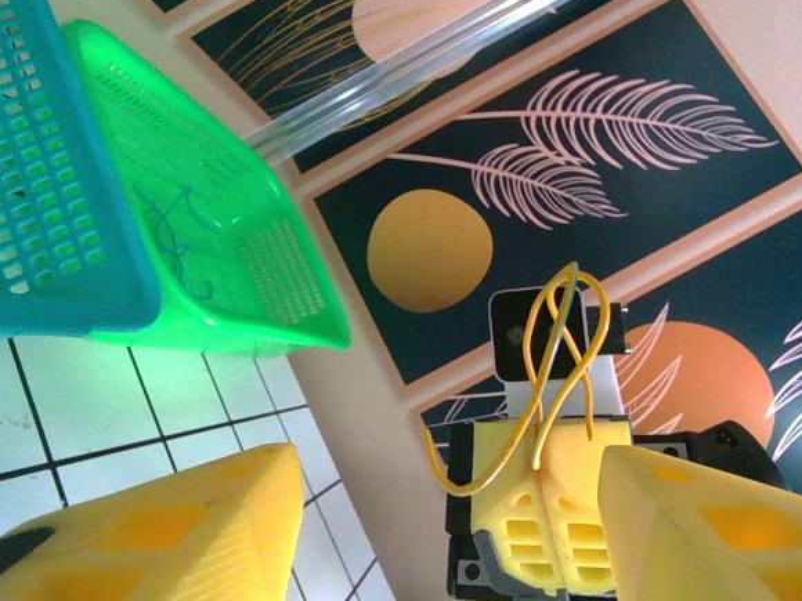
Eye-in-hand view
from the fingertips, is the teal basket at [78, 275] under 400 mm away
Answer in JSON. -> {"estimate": true}
